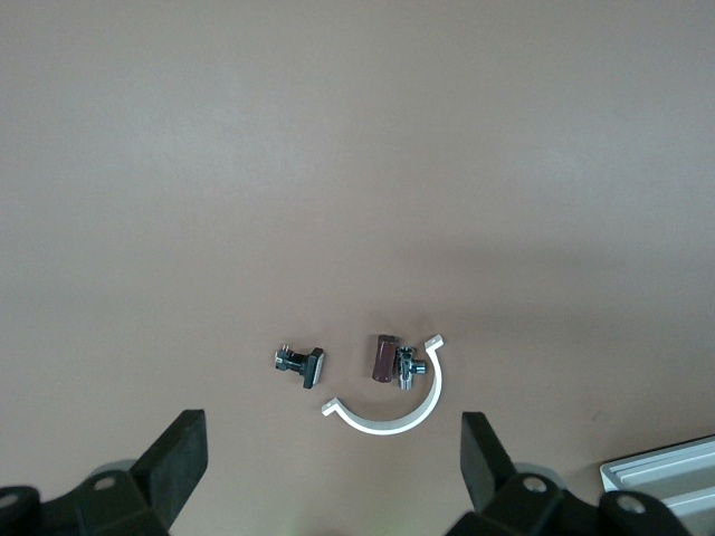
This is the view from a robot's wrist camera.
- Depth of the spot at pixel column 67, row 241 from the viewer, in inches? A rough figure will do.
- 23 inches.
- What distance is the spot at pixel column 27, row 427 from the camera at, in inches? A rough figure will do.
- 25 inches.
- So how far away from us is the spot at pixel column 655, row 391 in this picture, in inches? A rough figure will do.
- 25 inches.
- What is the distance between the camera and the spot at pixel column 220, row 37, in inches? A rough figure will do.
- 21 inches.
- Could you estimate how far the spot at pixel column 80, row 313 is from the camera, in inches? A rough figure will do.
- 24 inches.
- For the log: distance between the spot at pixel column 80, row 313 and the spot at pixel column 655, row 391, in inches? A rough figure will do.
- 33 inches.
